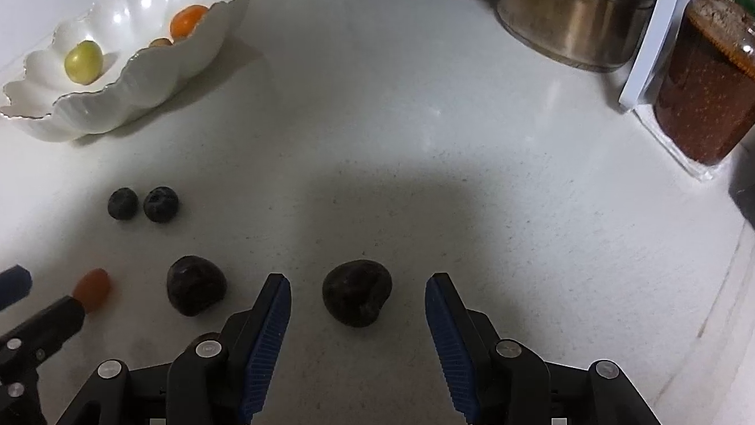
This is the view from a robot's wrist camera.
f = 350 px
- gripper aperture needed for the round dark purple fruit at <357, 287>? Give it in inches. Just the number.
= 1.0
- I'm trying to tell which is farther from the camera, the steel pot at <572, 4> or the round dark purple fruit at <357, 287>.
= steel pot
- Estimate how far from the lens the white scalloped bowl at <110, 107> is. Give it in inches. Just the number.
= 7.8
